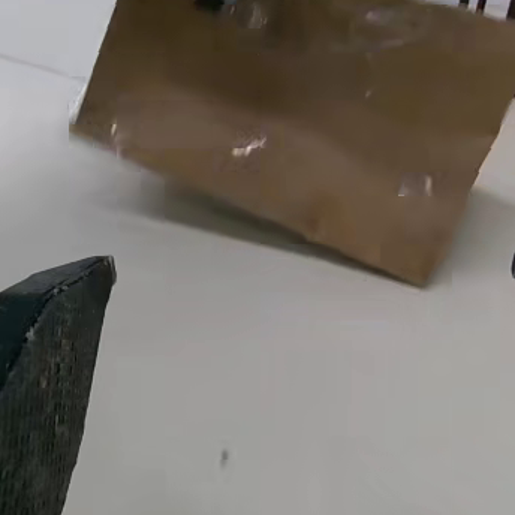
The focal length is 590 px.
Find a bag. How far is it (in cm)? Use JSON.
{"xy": [306, 116], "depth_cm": 27.9}
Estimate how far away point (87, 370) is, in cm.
9.1
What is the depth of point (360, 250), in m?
0.283
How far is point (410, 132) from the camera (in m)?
0.271
